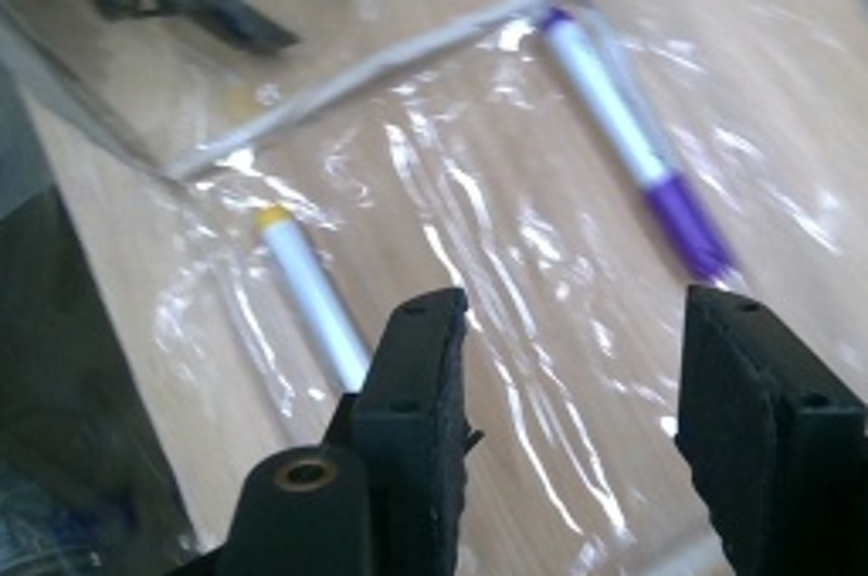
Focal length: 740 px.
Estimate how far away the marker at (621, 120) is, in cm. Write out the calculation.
Physical size ≈ 13.8 cm
Edge pixels: (553, 12), (721, 279)
Size in pixels = √((721 - 553)² + (279 - 12)²) = 315 px
Distance from the camera = focal length · physical size / size in pixels = 740 · 13.8 / 315 = 32.4 cm
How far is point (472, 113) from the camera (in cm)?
32.1
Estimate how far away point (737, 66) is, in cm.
33.4
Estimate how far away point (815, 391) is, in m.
0.07
